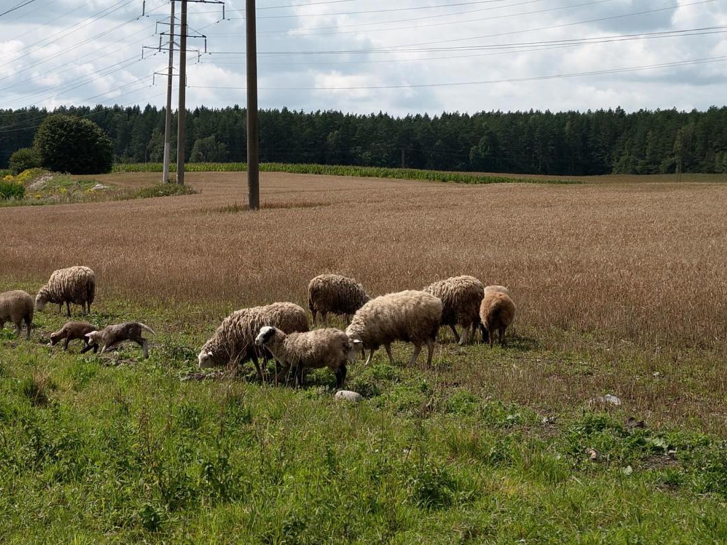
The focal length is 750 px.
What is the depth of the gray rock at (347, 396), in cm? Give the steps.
Endpoints: (334, 394), (363, 397)
Real span ≈ 35.6 cm
Span in pixels = √((363 − 334)² + (397 − 394)²) = 29 px
Depth = focal length × real span ÷ span in pixels = 750 × 35.6 ÷ 29 = 920.7 cm
